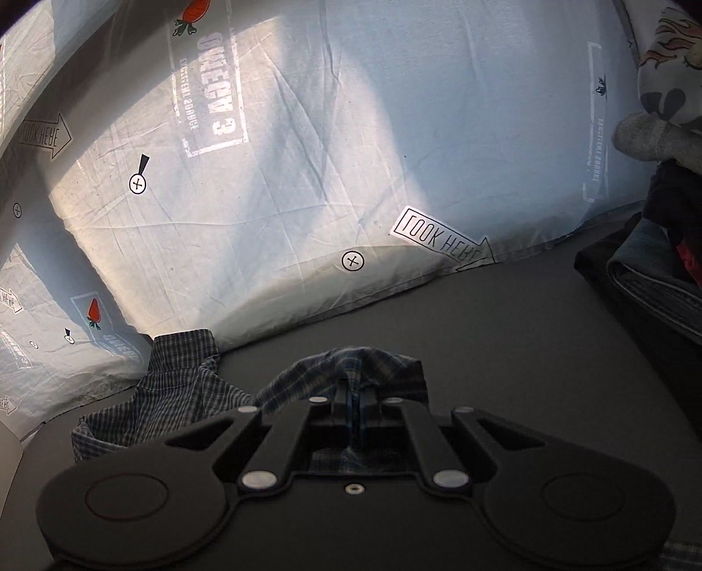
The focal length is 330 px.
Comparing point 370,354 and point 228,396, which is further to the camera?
point 228,396

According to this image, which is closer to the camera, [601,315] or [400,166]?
[601,315]

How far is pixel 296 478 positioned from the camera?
5.7cm

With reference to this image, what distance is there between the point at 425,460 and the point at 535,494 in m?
0.025

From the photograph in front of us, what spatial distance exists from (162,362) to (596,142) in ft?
2.290

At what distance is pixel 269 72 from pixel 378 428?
34.3 cm

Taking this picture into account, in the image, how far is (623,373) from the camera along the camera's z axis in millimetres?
205

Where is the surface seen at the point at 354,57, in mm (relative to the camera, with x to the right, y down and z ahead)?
(-3, -255, 271)

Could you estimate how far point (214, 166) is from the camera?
324 millimetres

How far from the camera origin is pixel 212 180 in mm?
334

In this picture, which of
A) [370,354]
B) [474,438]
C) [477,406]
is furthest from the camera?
[477,406]

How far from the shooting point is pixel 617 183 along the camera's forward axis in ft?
1.073

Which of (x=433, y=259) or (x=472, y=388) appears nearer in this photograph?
(x=472, y=388)

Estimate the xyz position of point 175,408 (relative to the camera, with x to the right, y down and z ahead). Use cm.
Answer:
(-25.2, 14.4, 38.5)

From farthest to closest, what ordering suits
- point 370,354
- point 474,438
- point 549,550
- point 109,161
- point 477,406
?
point 109,161, point 477,406, point 370,354, point 474,438, point 549,550

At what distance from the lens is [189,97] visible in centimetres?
27.1

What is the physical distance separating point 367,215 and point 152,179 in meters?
0.273

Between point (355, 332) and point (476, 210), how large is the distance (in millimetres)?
217

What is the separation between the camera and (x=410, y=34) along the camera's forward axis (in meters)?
0.255

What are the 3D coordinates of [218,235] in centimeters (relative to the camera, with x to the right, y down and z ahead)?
(-17.5, -8.4, 37.8)

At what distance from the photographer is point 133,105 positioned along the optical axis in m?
0.260

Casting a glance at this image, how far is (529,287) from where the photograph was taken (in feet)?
1.103

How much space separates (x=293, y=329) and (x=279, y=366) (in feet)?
0.224
